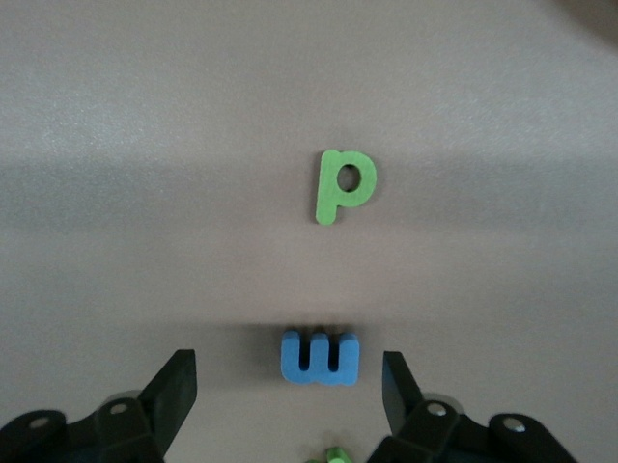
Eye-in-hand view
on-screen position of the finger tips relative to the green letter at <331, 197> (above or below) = below
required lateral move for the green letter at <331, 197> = right
